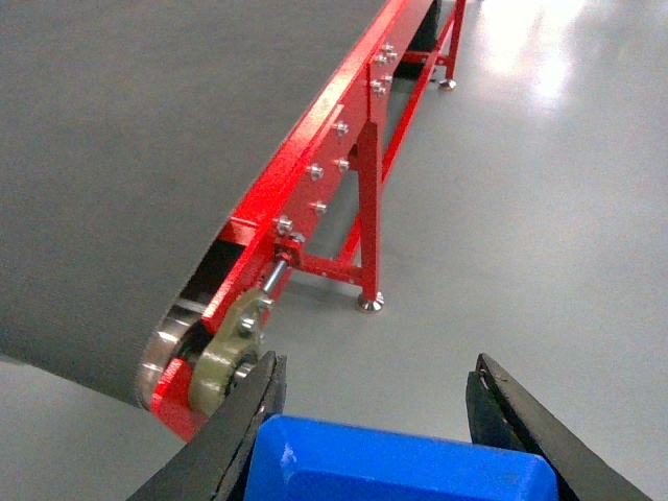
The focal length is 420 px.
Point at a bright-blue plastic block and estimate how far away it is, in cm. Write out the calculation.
Pixel: (307, 459)
Edge pixels: (253, 458), (541, 458)
Apparent size = 541 - 253 = 288 px
Actual size ≈ 4.5 cm
Depth = focal length × actual size / apparent size = 420 × 4.5 / 288 = 6.6 cm
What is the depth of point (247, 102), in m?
0.536
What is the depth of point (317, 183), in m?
0.508
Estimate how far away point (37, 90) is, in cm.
58.4
